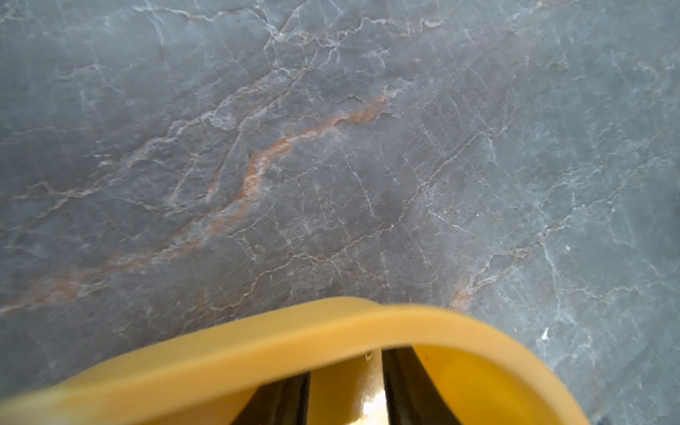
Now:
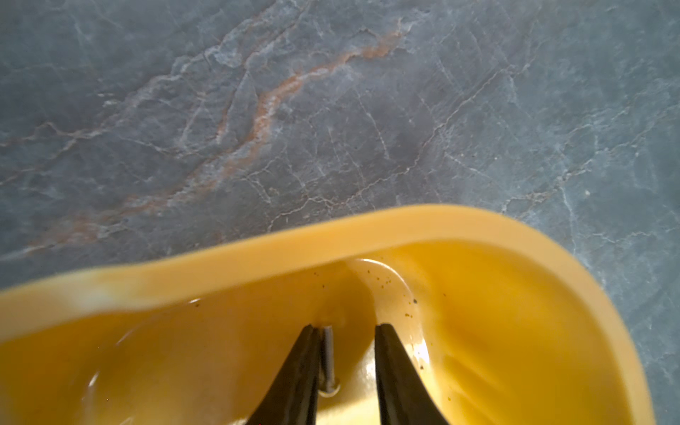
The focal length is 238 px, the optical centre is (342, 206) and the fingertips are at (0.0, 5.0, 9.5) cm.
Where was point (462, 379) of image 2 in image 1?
out of view
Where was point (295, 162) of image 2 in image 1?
[282, 219]
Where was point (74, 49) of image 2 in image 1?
[76, 114]
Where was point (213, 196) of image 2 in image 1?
[198, 253]
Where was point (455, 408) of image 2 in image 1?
out of view
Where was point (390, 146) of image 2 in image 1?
[375, 203]
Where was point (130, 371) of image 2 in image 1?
out of view
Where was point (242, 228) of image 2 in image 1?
[226, 286]
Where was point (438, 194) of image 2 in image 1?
[422, 251]
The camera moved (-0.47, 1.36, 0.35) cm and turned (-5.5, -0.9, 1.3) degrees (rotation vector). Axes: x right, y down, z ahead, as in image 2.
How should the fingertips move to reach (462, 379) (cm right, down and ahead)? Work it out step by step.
Match in image 1: out of view, so can't triangulate
Depth ≈ 9.9 cm
Right of the camera ≈ 5.0 cm
Down from the camera ≈ 6.7 cm
Offset = (right, down, depth) − fingertips = (5.0, 6.7, 9.9) − (0.0, 5.0, 9.5) = (5.0, 1.7, 0.4) cm
Would the fingertips close on that exact spot? maybe
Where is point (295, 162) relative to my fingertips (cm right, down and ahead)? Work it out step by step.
Match in image 1: (282, 219)
Lens distortion: small
Corrected for the turn = (282, 219) rotated by (5.5, 0.9, -1.3) degrees = (286, 197)
Shift in y = 197 − 162 = 35 px
Pixels from centre = 197 − 206 = -9 px
Depth = (focal length × move down − pixels from centre × move ahead) / shift = (238 × 1.36 − (-9) × 0.35) / 35 = (323.68 − (-3.15)) / 35 = 326.83 / 35 = 9.3 cm
Right of the camera = (x − centre x) × depth / focal length = (295 − 342) × 9.3 / 238 = -1.8 cm
Down from the camera = (y − centre y) × depth / focal length = (162 − 206) × 9.3 / 238 = -1.7 cm
Offset = (right, down, depth) − fingertips = (-1.8, -1.7, 9.3) − (0.0, 5.0, 9.5) = (-1.8, -6.7, -0.2) cm
Would the fingertips close on that exact spot? no
